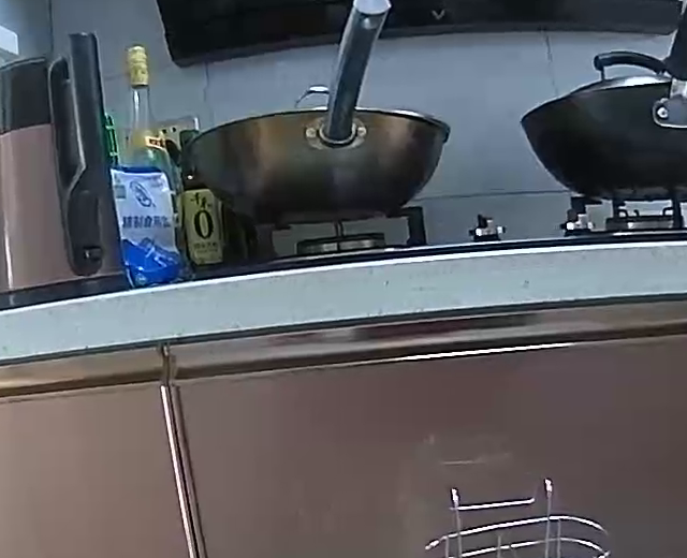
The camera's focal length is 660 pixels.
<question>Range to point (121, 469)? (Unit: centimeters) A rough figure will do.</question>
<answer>56 cm</answer>
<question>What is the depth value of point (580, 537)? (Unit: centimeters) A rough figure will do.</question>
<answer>56 cm</answer>
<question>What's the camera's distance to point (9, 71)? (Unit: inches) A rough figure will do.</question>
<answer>24 in</answer>
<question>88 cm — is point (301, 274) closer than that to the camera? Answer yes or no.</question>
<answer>yes</answer>
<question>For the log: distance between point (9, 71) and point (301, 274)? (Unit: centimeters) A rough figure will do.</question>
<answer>39 cm</answer>
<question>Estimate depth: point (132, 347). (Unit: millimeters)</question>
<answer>556 mm</answer>
